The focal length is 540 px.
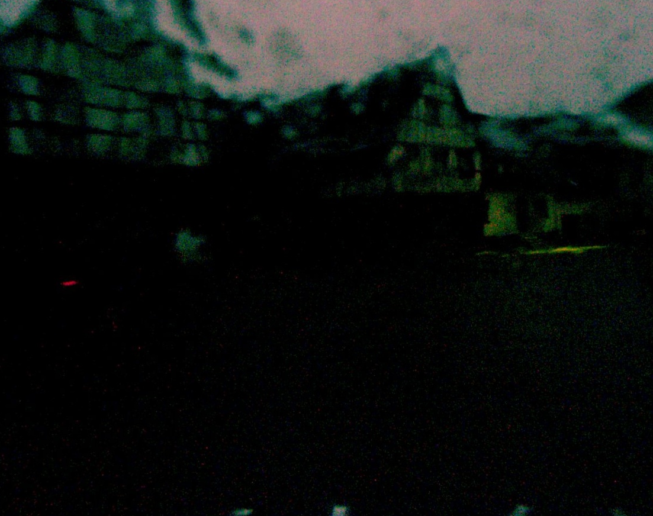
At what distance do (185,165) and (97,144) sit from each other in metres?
3.05

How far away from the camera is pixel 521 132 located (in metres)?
37.9

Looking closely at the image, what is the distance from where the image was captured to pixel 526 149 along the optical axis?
34.8 m

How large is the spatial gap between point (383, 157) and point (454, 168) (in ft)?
14.5

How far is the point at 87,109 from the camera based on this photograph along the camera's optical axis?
16.7 metres

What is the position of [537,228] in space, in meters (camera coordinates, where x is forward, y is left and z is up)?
(34.95, -13.94, 1.93)

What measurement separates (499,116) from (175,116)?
88.4ft

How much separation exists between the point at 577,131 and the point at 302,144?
3144cm

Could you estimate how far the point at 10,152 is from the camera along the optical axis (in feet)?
50.1

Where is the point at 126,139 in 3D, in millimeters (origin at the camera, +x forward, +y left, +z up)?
(17441, 6426, 3820)

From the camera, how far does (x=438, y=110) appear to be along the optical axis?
23818 millimetres

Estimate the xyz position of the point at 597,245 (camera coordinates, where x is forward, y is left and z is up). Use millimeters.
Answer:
(31444, -16067, 733)

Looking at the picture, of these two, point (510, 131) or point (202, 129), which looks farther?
point (510, 131)

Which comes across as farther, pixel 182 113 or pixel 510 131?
pixel 510 131

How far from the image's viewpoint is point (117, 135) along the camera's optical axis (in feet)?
56.8

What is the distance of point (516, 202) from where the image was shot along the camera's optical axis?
33.5m

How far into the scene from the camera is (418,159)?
2290 cm

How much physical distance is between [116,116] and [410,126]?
11.5 meters

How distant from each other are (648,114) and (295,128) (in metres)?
30.6

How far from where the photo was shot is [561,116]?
156ft
